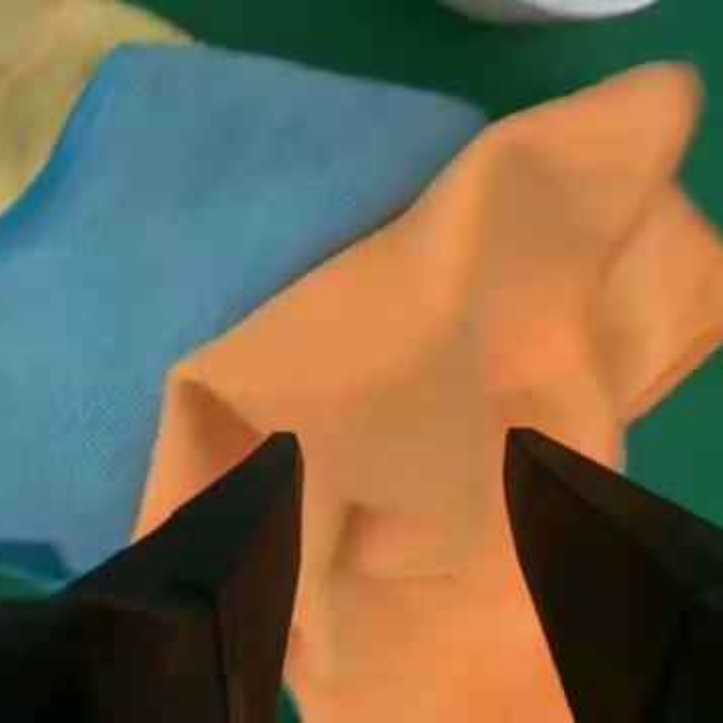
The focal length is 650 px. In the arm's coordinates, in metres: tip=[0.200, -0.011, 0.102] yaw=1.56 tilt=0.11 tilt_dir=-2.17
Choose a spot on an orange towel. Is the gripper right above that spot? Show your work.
Orange towel: pixel (501, 342)
Spot straight below the gripper: (399, 407)
Error right in the image ≈ 0.024 m
Error up in the image ≈ 0.010 m
Image right, in the arm's axes = (cos(yaw), sin(yaw)) = (cos(1.56), sin(1.56)) = (0.011, 1.000)
Image up, in the arm's axes = (-sin(yaw), cos(yaw)) = (-1.000, 0.011)
Move = error right × image right + error up × image up = 0.024 × (0.011, 1.000) + 0.010 × (-1.000, 0.011) = (-0.010, 0.024) m
Goal = tip + move = (0.200, -0.011) + (-0.010, 0.024) = (0.190, 0.013) m
Distance to move = √((-0.010)² + 0.024²) = 0.026 m
Lined up (within 0.02 m)? 0.026 ≥ 0.02, so no
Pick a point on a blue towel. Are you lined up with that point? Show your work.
Blue towel: pixel (61, 302)
Spot straight below the gripper: (399, 407)
Error right in the image ≈ -0.074 m
Error up in the image ≈ 0.020 m
Image right, in the arm's axes = (cos(yaw), sin(yaw)) = (cos(1.56), sin(1.56)) = (0.011, 1.000)
Image up, in the arm's axes = (-sin(yaw), cos(yaw)) = (-1.000, 0.011)
Move = error right × image right + error up × image up = -0.074 × (0.011, 1.000) + 0.020 × (-1.000, 0.011) = (-0.021, -0.074) m
Goal = tip + move = (0.200, -0.011) + (-0.021, -0.074) = (0.179, -0.085) m
Distance to move = √((-0.021)² + (-0.074)²) = 0.077 m
Lined up (within 0.02 m)? 0.077 ≥ 0.02, so no
